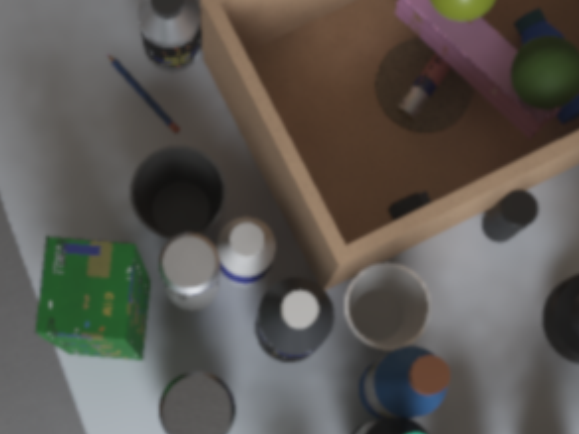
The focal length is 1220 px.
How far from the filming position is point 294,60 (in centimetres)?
121.4

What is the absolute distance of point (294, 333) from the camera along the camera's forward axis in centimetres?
102.9

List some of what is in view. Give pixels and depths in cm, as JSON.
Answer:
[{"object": "cylinder", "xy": [510, 215], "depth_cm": 111.1}, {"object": "ball", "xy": [548, 72], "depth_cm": 108.1}, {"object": "can", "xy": [191, 270], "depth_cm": 103.6}]

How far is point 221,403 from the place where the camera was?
1.03 m

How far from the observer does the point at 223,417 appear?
40.40 inches

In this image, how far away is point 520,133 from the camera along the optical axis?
1.21 metres

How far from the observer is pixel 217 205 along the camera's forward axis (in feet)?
3.72

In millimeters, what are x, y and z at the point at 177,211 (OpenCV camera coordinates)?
(-109, -6, 1178)

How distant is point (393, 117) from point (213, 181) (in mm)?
198

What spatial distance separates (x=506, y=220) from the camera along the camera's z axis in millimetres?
1111

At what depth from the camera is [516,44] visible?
123.0cm

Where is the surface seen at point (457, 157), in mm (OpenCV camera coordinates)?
(165, -58, 1204)
